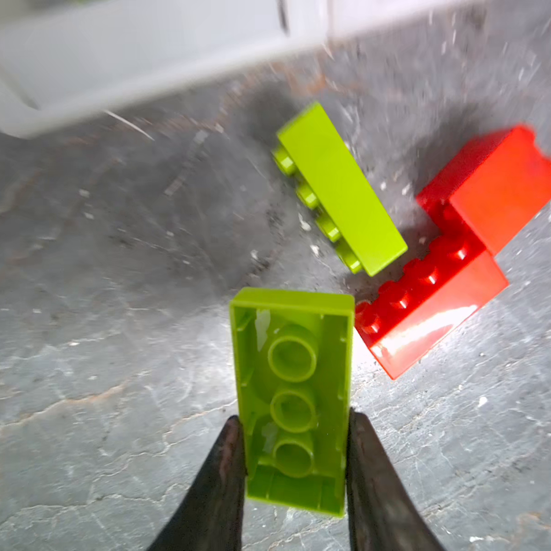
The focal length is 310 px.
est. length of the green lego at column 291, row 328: 6.4 cm
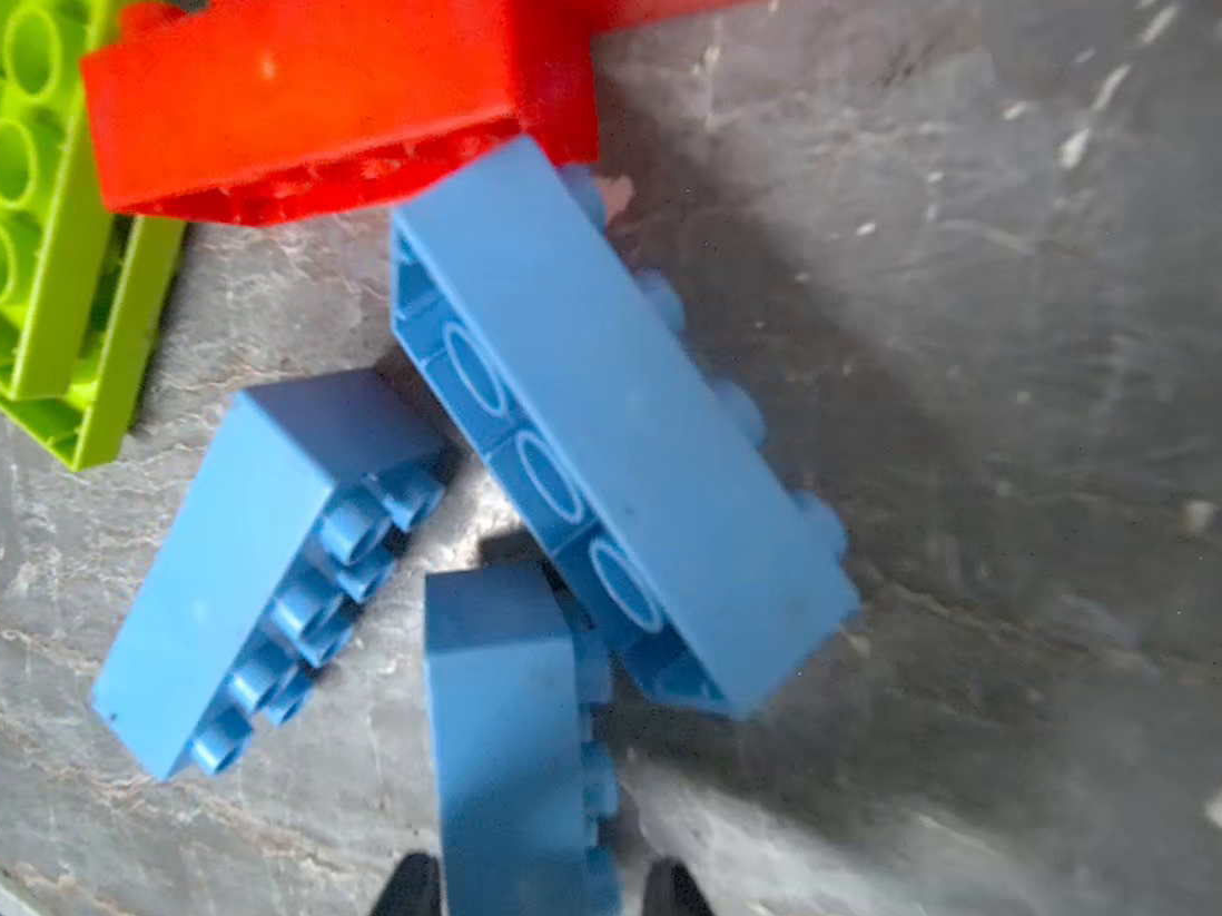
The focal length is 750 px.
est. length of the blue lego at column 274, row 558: 7.0 cm
